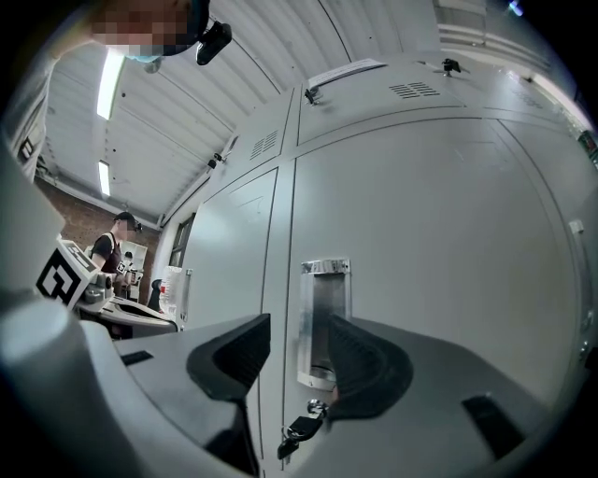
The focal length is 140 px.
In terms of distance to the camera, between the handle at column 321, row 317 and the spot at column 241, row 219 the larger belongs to the spot at column 241, row 219.
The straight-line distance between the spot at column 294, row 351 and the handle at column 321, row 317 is 3.7 centimeters.
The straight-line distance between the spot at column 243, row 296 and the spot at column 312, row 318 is 8.6 centimeters.
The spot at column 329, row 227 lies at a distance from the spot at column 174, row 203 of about 340.5 centimeters.
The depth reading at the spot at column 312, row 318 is 10.2 centimeters.
